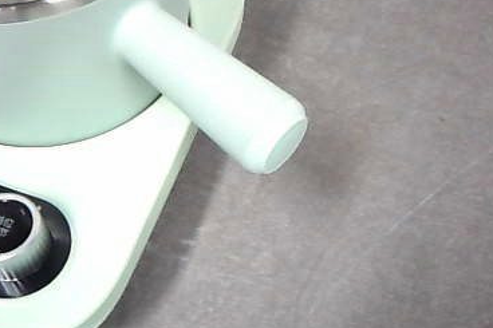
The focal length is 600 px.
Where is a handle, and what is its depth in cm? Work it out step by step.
Location: (253, 119)
Edge pixels: (127, 14), (293, 152)
Size in the image = sqrt((293 - 127)^2 + (152 - 14)^2) = 216 px
Physical size ≈ 8.7 cm
Distance = focal length * physical size / size in the image = 600 * 8.7 / 216 = 24.2 cm
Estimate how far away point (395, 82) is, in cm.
38.4
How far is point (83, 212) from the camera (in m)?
0.28
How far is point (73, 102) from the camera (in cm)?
27.2
